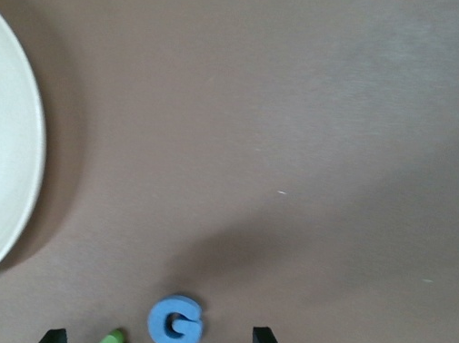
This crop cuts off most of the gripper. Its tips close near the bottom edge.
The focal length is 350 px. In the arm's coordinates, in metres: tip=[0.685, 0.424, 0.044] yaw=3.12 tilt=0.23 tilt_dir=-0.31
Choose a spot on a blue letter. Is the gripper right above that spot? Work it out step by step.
Blue letter: pixel (174, 322)
Spot straight below the gripper: (177, 310)
Error right in the picture: about -0.002 m
Error up in the picture: about -0.008 m
Picture right, in the arm's axes = (cos(yaw), sin(yaw)) = (cos(3.12), sin(3.12)) = (-1.000, 0.022)
Picture up, in the arm's axes = (-sin(yaw), cos(yaw)) = (-0.022, -1.000)
Move = error right * picture right + error up * picture up = -0.002 * (-1.000, 0.022) + (-0.008) * (-0.022, -1.000) = (0.002, 0.008) m
Target = tip + move = (0.685, 0.424) + (0.002, 0.008) = (0.687, 0.432) m
Length of the move = sqrt(0.002^2 + 0.008^2) = 0.008 m
Lined up (within 0.02 m)? 0.008 < 0.02, so yes
